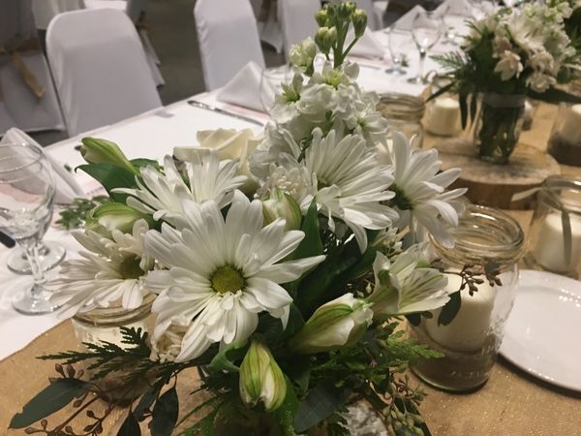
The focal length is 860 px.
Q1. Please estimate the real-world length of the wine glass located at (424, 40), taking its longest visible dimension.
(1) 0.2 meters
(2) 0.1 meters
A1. (1)

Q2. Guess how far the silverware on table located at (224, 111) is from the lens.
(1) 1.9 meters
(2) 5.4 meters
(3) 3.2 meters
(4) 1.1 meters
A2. (1)

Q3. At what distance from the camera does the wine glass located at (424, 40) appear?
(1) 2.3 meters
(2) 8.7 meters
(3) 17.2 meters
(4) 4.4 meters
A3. (1)

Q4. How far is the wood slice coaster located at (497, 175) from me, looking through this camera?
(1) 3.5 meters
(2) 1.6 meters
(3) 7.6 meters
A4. (2)

